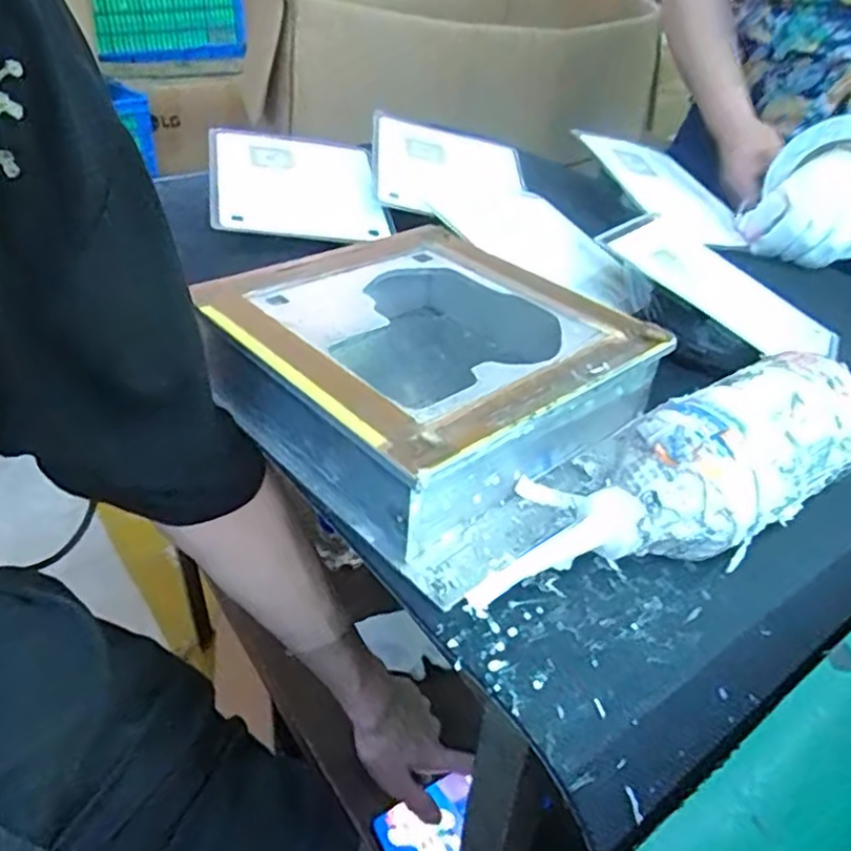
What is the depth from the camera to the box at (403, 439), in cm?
40.7
